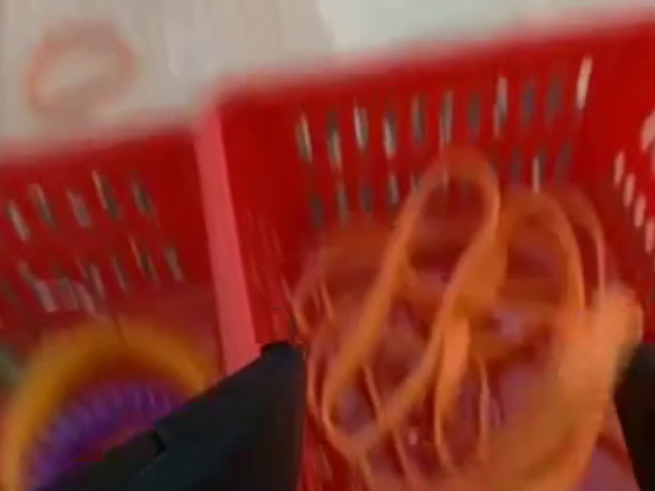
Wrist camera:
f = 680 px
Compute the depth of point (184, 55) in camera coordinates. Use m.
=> 0.41m.
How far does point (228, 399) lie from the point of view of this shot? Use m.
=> 0.08m.
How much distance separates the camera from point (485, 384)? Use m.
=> 0.16m.
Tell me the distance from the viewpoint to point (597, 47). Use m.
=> 0.16m.
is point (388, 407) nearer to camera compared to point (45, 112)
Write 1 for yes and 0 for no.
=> 1
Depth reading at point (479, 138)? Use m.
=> 0.17m.
